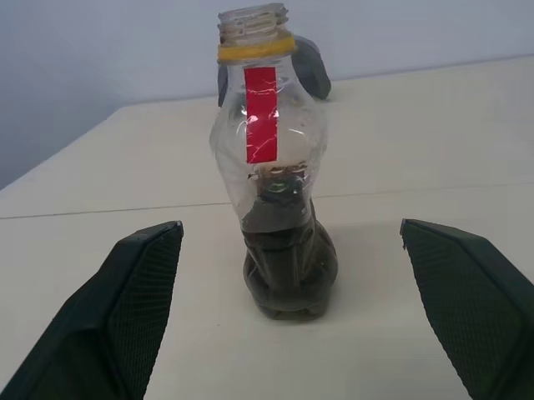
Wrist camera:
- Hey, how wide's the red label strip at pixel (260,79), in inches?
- Roughly 0.4 in.
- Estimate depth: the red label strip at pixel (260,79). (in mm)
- I'd estimate 121 mm.
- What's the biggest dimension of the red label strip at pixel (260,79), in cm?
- I make the red label strip at pixel (260,79) about 3.5 cm.
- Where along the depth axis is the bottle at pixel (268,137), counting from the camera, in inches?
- Approximately 4.9 in.
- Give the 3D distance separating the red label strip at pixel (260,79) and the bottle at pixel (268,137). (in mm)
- About 22 mm, straight-line.
